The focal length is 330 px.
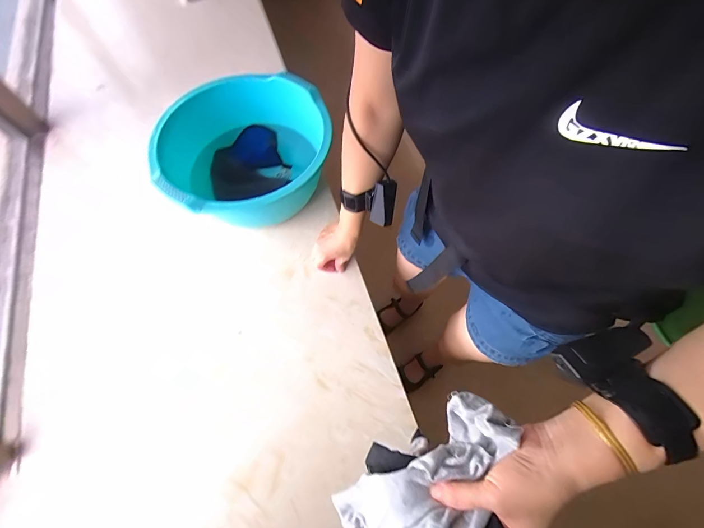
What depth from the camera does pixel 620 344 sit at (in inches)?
11.08

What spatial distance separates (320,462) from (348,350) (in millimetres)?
187

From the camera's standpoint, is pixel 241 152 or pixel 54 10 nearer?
pixel 241 152

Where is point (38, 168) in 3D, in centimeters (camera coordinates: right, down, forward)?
(-78.6, -23.9, 83.9)

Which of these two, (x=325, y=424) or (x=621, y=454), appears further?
(x=325, y=424)

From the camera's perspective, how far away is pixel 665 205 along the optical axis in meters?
0.159

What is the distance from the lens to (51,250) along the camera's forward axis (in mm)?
767

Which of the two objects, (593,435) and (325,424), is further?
(325,424)

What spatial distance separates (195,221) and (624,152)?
1490 millimetres

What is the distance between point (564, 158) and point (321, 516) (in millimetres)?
583

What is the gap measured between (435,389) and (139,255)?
113.0 centimetres

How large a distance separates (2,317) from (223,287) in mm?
764

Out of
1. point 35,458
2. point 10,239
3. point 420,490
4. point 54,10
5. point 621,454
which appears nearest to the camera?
point 621,454

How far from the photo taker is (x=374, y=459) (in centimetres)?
38.1

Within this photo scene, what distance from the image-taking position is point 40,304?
0.677 metres

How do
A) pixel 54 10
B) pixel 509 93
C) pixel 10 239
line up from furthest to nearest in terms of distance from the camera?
pixel 54 10 → pixel 10 239 → pixel 509 93

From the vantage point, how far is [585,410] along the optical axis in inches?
10.78

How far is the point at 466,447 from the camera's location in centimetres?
30.9

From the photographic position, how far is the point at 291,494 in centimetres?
53.2

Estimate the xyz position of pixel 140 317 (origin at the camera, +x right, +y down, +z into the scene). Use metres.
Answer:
(-0.680, 0.172, 1.079)

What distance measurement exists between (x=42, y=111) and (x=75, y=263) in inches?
15.85

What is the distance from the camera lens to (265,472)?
0.552 meters

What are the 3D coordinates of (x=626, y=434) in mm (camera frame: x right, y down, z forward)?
(204, 126, 248)
